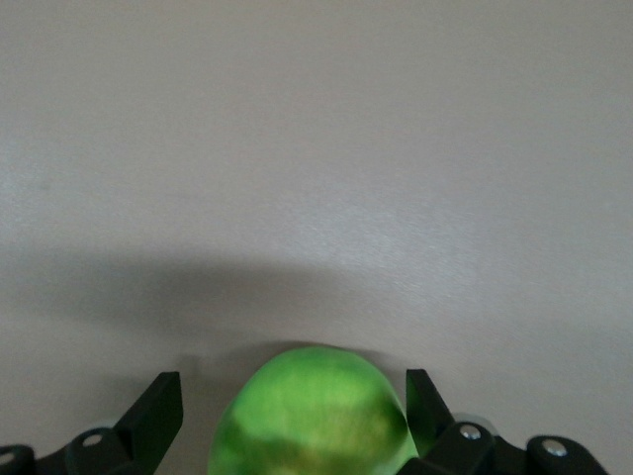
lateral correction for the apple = 11 mm right
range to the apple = 141 mm
